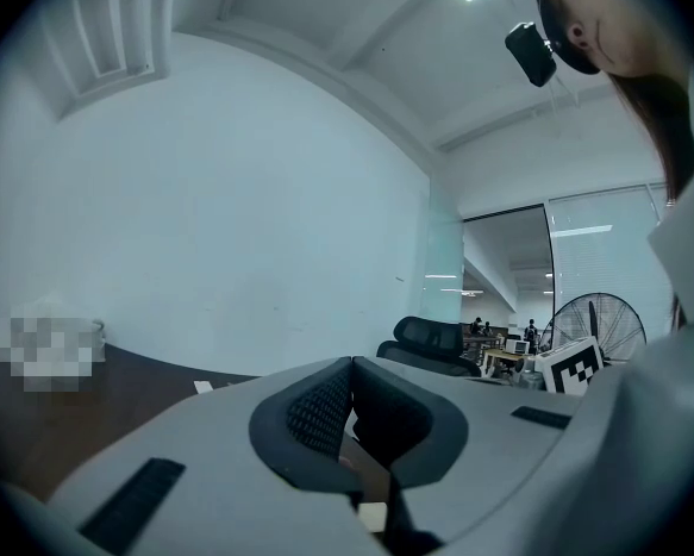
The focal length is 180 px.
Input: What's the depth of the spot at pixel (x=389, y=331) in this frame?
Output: 127.6 centimetres
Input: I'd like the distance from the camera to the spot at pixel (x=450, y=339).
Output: 82.7 centimetres
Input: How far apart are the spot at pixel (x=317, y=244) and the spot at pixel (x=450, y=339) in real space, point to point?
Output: 88.2 centimetres
